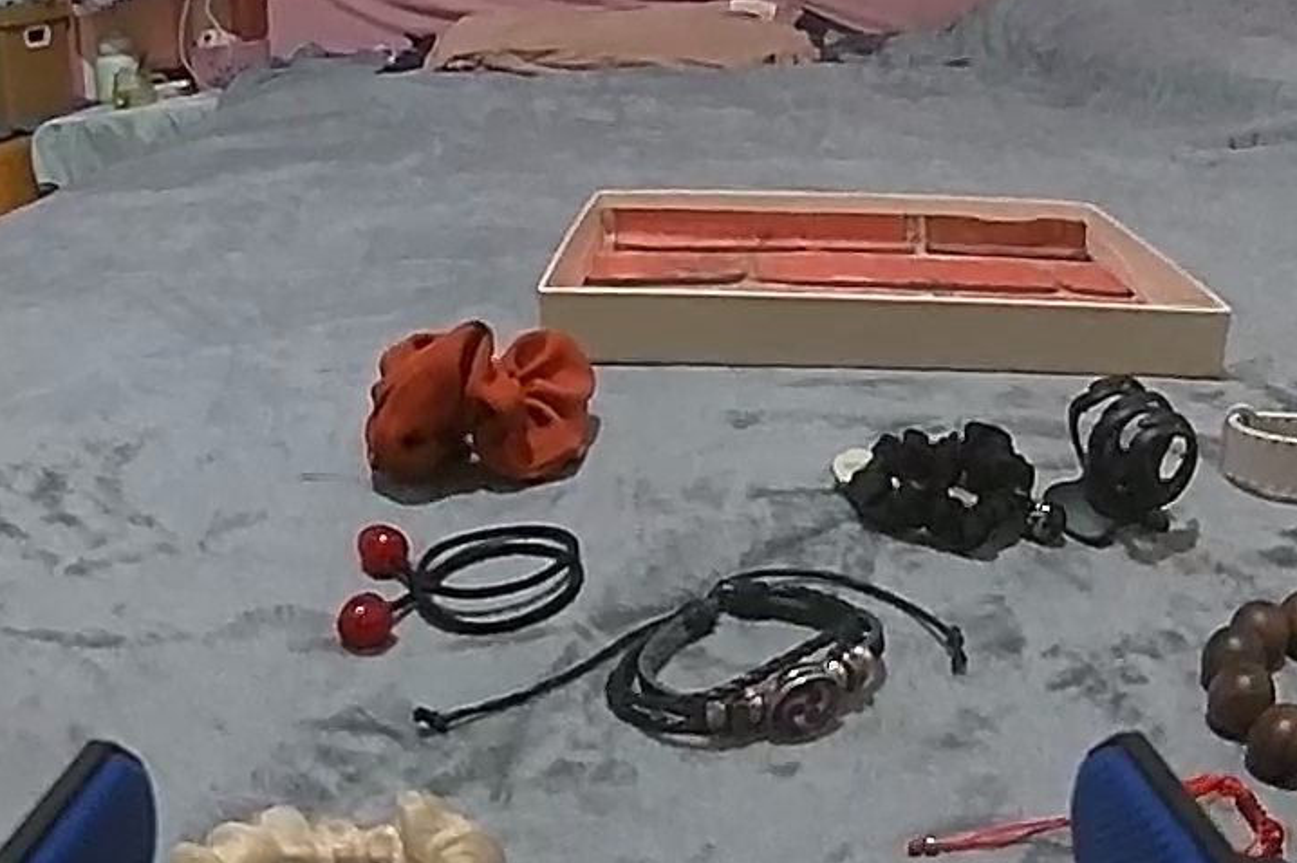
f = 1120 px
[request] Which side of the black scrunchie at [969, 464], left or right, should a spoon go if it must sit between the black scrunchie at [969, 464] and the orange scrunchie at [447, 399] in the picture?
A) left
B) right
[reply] A
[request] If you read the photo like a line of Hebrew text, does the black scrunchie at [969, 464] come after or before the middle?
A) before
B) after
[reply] A
